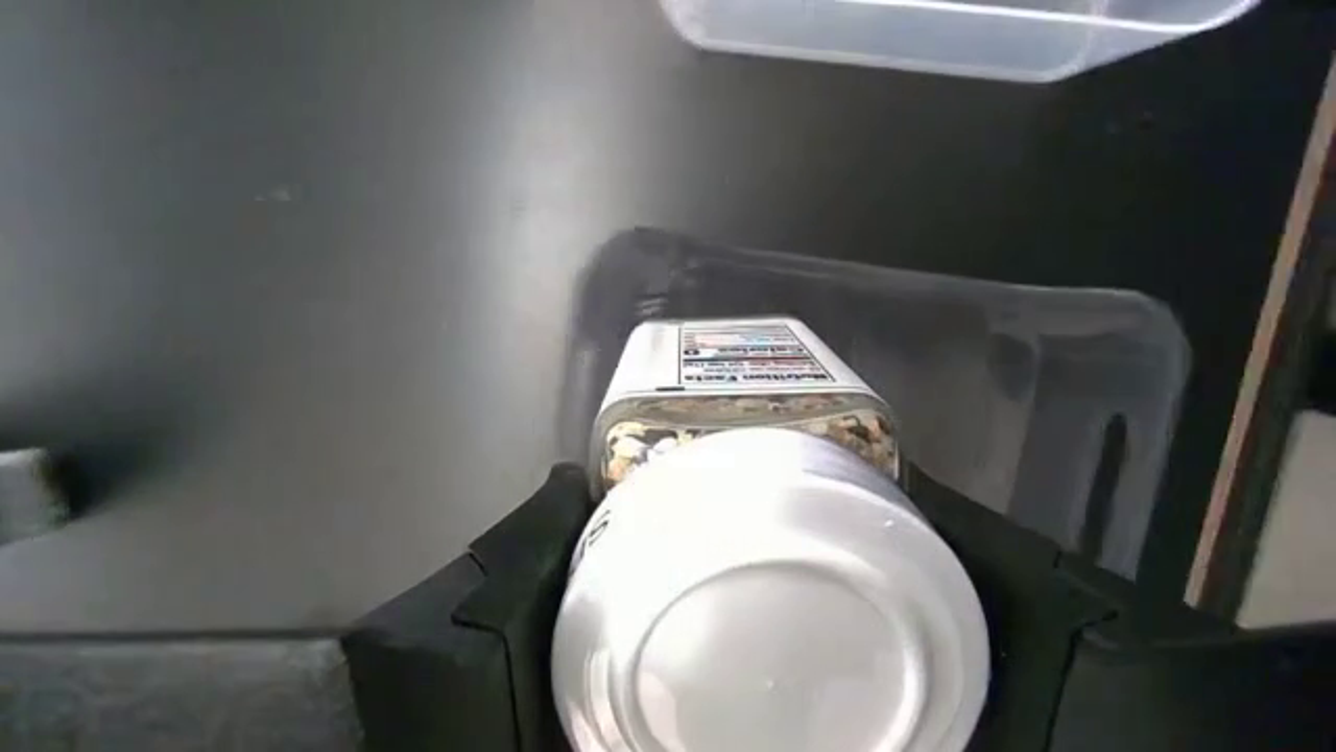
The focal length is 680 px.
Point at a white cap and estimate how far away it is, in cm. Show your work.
Position in the image: (773, 629)
Endpoints: (568, 590), (973, 590)
Span in the image = 973 - 568 = 405 px
Physical span ≈ 4.1 cm
Distance from the camera = focal length × physical span / span in the image = 680 × 4.1 / 405 = 6.9 cm
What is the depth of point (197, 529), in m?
0.35
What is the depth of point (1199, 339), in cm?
29.8
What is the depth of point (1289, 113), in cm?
28.2
